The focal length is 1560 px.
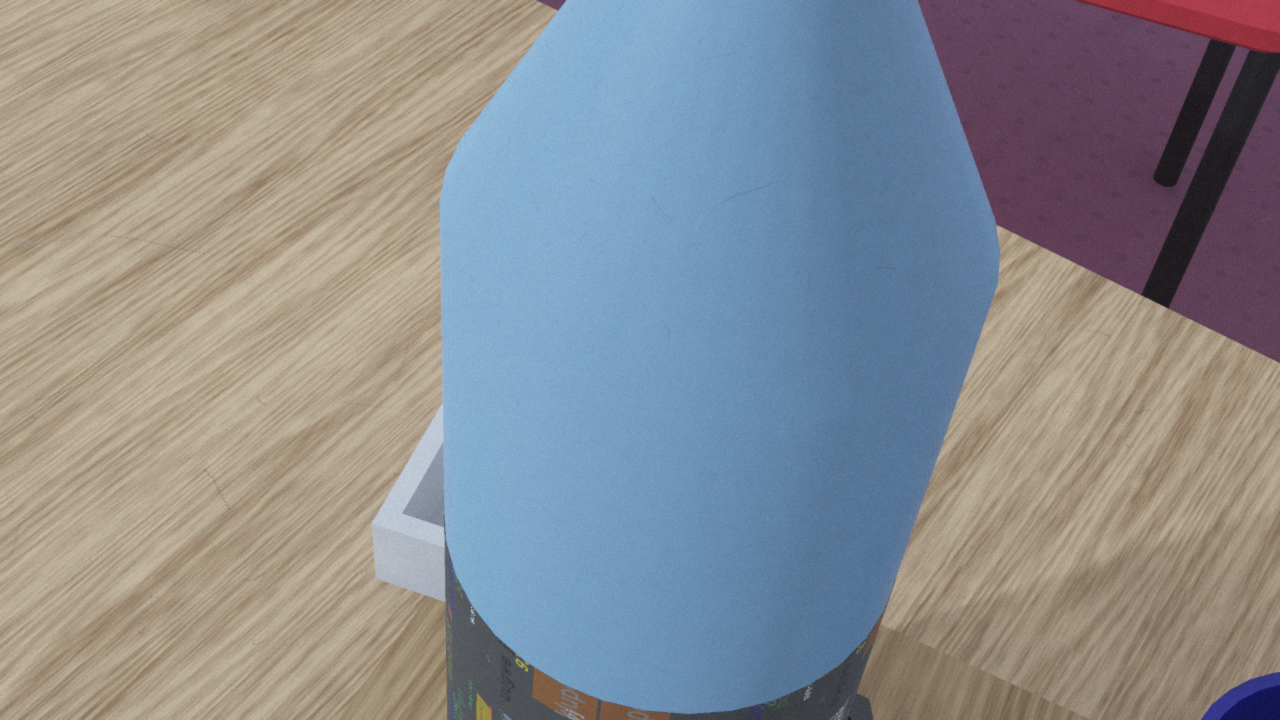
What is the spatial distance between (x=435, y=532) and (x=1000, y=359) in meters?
0.22

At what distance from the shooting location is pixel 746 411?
214 millimetres

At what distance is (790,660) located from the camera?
26.6cm

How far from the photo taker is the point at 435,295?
0.56 meters

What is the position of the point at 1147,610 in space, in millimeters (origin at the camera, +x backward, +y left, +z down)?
(-486, -158, 78)

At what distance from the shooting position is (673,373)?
8.38 inches

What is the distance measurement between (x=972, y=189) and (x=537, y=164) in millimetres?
65

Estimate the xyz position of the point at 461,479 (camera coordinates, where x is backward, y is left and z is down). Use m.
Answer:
(-0.263, 0.030, 0.020)

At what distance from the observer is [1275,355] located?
164.1 cm

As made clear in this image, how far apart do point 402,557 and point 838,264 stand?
275 millimetres

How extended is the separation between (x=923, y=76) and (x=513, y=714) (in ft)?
0.48

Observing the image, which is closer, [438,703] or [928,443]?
[928,443]

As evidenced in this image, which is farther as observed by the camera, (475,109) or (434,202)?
(475,109)

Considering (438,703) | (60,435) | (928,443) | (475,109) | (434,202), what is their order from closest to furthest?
(928,443) < (438,703) < (60,435) < (434,202) < (475,109)

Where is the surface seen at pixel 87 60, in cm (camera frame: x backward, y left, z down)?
(-63.0, 22.4, -12.1)

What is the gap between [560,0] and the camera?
6.492ft

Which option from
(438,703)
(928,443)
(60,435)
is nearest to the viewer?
(928,443)

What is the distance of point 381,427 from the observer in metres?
0.51

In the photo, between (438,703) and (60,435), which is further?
(60,435)

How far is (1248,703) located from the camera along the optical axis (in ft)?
1.12

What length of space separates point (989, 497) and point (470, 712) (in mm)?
252

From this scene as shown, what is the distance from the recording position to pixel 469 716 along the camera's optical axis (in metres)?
0.31
